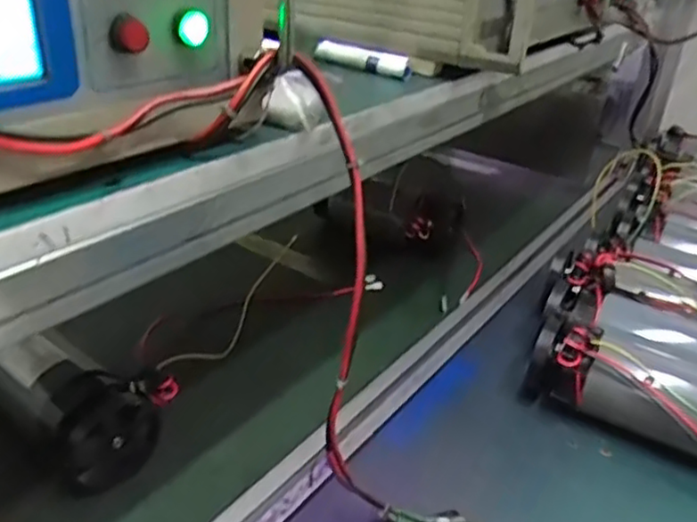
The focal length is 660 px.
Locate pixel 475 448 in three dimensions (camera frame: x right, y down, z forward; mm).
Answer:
(116, 172, 606)

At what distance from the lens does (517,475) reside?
59.5cm

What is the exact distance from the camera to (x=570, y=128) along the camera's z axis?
120.8 centimetres

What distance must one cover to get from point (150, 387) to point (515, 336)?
41.9 centimetres

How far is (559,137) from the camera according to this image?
1.23 m

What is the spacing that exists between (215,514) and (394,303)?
388 mm

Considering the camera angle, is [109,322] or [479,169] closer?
[109,322]

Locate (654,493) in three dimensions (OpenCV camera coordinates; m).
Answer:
(0.269, 0.204, 0.582)

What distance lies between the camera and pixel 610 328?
69.3cm

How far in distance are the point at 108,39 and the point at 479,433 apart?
1.522ft

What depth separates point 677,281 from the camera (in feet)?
2.47

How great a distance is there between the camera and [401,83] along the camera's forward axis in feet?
1.96

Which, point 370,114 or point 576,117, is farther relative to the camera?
point 576,117

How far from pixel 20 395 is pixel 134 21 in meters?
0.37

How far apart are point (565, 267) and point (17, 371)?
23.25 inches

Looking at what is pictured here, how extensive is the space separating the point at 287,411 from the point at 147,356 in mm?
184

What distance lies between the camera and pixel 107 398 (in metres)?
0.53

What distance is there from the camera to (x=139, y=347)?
2.199ft

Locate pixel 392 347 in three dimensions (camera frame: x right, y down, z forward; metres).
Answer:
(0.052, 0.102, 0.778)

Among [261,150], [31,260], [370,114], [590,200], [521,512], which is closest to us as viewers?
[31,260]

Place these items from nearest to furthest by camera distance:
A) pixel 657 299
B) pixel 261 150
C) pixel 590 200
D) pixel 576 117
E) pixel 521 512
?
pixel 261 150
pixel 521 512
pixel 657 299
pixel 590 200
pixel 576 117

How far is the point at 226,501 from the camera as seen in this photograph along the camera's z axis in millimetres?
523
